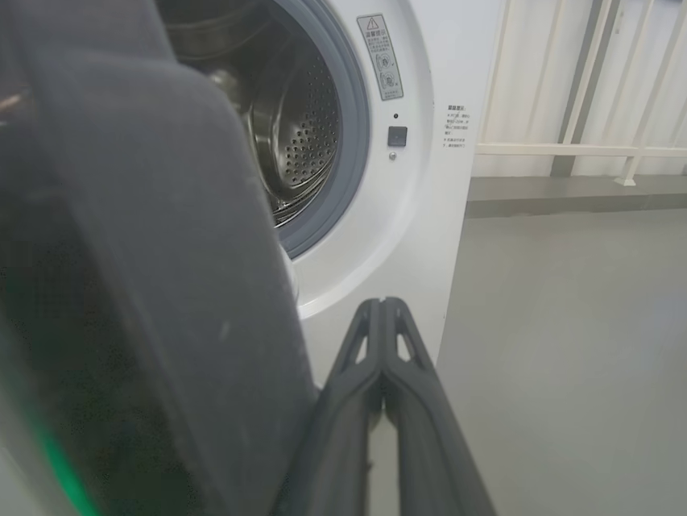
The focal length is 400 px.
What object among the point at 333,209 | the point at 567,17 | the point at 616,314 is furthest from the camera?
the point at 567,17

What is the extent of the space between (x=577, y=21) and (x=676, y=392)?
118.5cm

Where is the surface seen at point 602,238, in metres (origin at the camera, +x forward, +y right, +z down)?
(1.247, 0.869, -0.063)

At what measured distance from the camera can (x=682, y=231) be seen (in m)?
1.296

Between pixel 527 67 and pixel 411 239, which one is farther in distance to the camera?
pixel 527 67

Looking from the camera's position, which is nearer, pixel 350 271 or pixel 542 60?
pixel 350 271

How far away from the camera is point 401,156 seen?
0.445 metres

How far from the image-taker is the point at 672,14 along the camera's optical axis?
45.05 inches

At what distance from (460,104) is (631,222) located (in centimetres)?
133.5

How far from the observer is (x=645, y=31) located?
3.800 feet

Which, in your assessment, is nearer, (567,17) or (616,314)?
(616,314)

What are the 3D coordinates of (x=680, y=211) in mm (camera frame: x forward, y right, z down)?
(1450, 1368, -184)

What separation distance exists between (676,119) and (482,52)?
4.941 ft

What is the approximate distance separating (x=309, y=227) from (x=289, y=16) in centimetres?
21.8

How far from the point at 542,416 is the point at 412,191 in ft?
1.547

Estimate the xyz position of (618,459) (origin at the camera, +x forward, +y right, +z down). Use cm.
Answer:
(58.2, 42.5, 31.5)

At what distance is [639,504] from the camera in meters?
0.522

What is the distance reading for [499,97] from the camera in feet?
4.265

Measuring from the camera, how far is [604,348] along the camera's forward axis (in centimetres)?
79.4

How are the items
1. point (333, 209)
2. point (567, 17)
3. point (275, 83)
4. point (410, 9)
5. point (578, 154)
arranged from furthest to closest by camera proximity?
point (578, 154) > point (567, 17) > point (275, 83) > point (333, 209) > point (410, 9)

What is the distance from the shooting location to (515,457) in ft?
1.942

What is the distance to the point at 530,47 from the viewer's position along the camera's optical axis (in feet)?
4.051

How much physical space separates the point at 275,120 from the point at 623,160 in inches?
61.82
